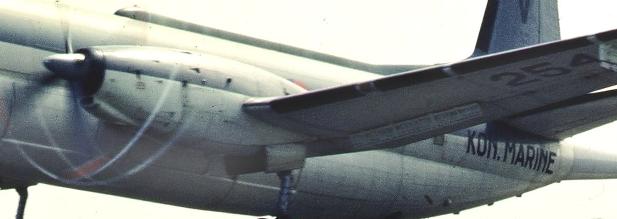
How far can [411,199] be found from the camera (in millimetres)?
26062

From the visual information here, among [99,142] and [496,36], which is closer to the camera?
[99,142]

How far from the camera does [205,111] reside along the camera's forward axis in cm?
2076

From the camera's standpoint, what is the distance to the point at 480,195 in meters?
27.9

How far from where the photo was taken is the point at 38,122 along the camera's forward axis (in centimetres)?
1987

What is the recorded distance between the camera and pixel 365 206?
25287 millimetres

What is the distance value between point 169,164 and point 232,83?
5.89 feet

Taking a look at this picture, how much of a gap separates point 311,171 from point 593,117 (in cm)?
730

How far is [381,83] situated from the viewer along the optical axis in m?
20.9

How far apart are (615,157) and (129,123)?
48.9 feet

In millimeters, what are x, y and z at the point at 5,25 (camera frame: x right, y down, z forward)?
(-4872, -1344, 19535)

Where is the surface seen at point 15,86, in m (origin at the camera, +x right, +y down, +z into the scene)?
(-4.74, -0.37, 19.65)

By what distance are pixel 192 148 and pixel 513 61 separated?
5.65 m

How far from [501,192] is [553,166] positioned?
1.78 metres

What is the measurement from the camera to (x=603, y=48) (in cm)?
1946

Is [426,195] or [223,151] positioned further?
[426,195]

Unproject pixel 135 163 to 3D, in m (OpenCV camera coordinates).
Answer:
(-2.96, 0.93, 20.93)

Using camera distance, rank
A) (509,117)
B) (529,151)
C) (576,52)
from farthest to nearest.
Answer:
1. (529,151)
2. (509,117)
3. (576,52)

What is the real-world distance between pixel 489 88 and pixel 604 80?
1911mm

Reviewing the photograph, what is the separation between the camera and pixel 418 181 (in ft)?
85.1

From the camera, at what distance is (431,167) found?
86.0 ft

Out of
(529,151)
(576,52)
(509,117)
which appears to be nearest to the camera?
(576,52)
